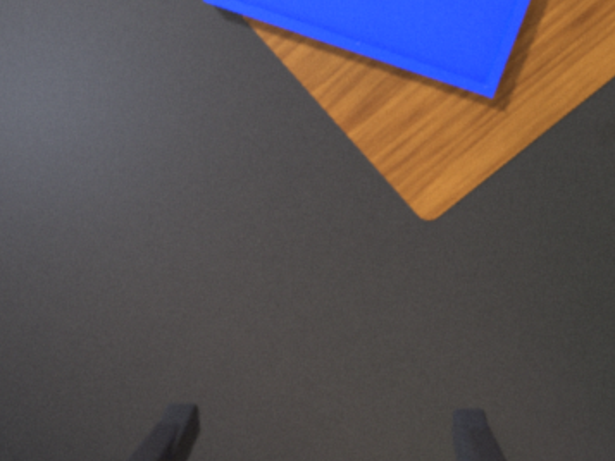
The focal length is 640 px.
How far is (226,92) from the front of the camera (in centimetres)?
37.2

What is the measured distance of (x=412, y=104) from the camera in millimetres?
361

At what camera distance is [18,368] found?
44.9cm

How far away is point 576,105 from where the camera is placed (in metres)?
0.351

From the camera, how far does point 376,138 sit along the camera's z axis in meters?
0.370

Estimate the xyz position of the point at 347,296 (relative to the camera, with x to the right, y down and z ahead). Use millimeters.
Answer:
(26, 42, 407)

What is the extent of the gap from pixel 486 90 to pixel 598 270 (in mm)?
138

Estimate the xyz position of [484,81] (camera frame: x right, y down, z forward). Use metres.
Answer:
(0.099, -0.082, 0.349)

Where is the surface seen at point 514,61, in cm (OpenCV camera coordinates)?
(11.5, -9.4, 34.7)

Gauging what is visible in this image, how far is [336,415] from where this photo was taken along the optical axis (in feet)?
1.438

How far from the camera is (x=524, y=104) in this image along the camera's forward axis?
1.162 ft

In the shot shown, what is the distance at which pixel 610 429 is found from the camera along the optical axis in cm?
42.1

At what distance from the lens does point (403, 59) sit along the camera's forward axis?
0.344 metres
